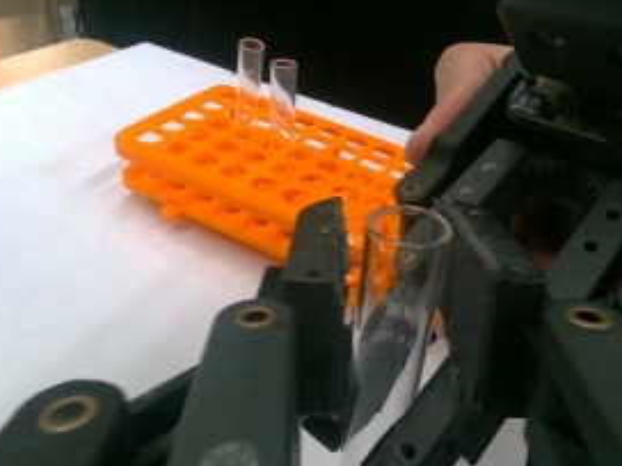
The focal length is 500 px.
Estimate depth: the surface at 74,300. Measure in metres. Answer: Roughly 0.284 metres from the viewpoint.
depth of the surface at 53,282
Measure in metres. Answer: I'd estimate 0.293 metres.
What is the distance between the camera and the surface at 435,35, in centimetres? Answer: Approximately 99.6 centimetres.
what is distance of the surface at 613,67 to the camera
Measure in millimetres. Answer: Estimated at 105 millimetres.
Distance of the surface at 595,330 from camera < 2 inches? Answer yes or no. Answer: no
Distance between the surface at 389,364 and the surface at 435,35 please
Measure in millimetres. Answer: Close to 1033 millimetres.
